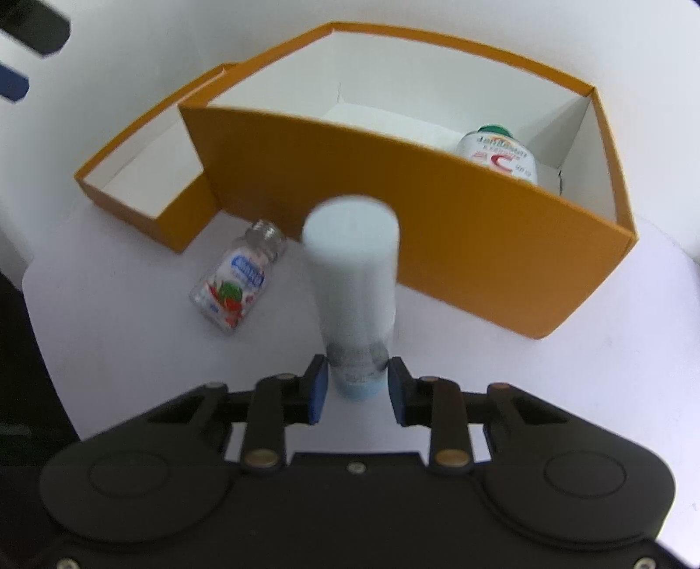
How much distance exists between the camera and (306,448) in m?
0.187

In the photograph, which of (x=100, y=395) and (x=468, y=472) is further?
(x=100, y=395)

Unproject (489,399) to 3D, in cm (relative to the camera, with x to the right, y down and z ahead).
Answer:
(3.8, 3.2, 8.1)

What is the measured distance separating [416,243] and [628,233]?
4.83 inches

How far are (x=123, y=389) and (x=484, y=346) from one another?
0.937ft

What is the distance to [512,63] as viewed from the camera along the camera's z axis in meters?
0.236

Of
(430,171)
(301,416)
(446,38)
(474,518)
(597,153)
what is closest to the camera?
(474,518)

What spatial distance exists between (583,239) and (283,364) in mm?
198

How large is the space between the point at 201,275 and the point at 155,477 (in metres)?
0.242

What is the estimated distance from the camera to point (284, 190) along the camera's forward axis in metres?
0.217

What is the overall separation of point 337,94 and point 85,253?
1.228ft

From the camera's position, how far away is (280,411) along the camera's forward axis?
73mm

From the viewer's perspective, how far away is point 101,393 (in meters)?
0.202

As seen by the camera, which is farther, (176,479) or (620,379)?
(620,379)

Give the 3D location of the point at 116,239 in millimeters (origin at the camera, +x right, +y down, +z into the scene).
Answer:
(-270, -50, 292)

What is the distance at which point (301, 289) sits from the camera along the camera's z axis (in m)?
0.249

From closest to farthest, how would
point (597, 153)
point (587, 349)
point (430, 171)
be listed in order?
point (430, 171)
point (597, 153)
point (587, 349)

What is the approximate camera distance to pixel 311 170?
0.612 feet

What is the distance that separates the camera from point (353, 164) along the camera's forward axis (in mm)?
167

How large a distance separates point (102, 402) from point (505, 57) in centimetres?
48.3

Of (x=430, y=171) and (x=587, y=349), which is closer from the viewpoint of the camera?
(x=430, y=171)

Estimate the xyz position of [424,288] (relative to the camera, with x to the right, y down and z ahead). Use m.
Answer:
(0.049, 0.003, 0.229)

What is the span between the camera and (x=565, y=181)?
0.267 metres
